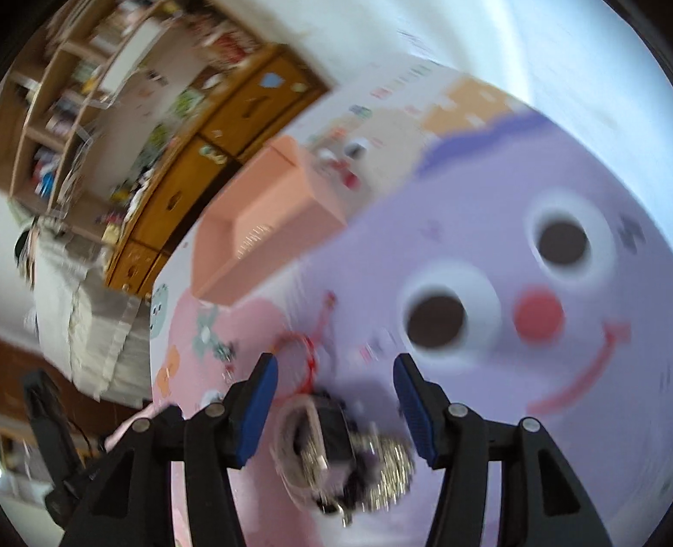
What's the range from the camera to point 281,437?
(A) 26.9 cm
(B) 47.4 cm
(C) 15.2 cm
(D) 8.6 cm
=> C
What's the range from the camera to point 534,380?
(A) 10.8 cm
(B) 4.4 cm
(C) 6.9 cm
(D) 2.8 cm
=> A
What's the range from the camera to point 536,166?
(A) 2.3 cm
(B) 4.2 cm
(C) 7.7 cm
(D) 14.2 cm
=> D
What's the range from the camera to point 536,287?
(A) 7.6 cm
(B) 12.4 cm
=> B
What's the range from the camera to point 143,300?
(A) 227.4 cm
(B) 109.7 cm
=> B
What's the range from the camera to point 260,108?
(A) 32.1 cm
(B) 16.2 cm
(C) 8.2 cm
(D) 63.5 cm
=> D
